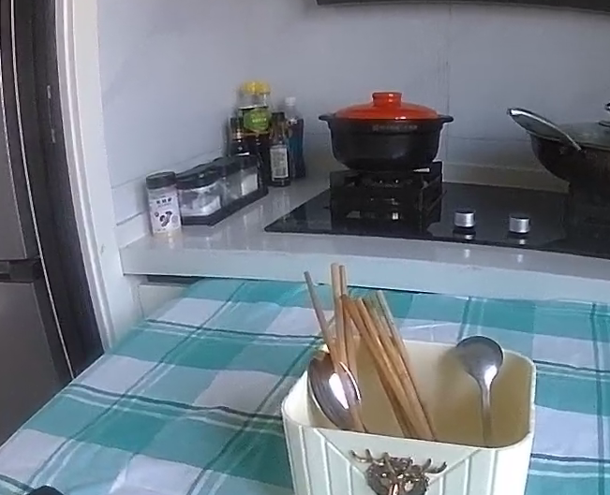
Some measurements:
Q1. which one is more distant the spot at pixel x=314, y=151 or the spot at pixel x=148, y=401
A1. the spot at pixel x=314, y=151

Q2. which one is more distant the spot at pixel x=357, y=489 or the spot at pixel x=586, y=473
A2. the spot at pixel x=586, y=473

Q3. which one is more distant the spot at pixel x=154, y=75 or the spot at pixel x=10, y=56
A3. the spot at pixel x=154, y=75

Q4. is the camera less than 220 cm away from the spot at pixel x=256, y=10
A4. yes

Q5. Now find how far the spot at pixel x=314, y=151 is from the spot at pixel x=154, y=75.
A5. about 49.8 cm

